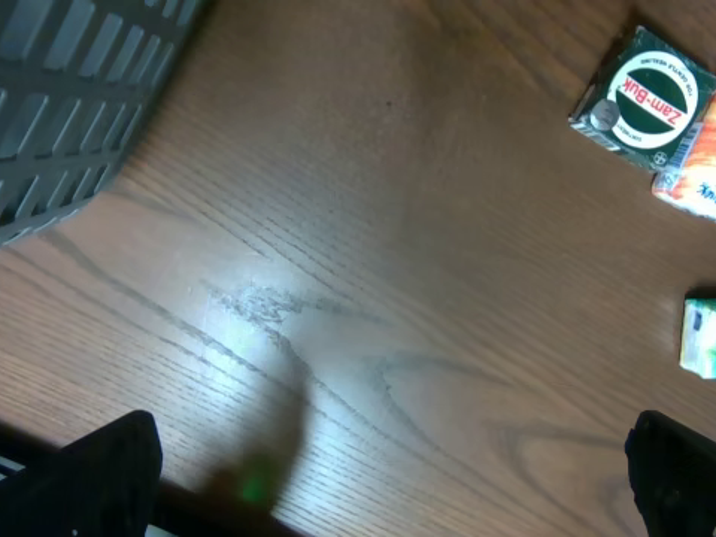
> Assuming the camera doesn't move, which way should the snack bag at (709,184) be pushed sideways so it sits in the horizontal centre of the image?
Left.
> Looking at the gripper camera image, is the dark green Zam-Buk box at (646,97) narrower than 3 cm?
No.
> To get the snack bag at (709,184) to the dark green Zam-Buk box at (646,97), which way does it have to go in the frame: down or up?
Up.
